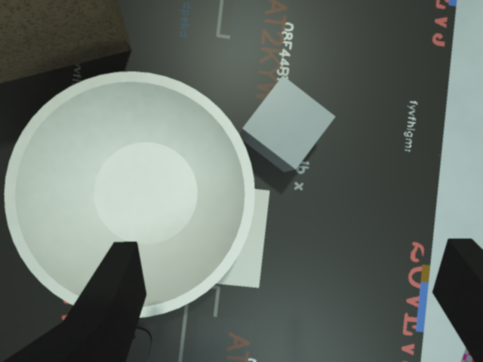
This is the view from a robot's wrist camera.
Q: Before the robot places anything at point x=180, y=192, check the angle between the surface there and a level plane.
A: 0°
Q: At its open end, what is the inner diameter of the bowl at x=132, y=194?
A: 4 inches
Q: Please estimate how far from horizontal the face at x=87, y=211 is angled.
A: 51°
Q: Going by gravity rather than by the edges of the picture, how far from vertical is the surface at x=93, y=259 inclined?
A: 37°
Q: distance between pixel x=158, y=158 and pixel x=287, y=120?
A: 3 inches
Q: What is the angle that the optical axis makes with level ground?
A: 86°
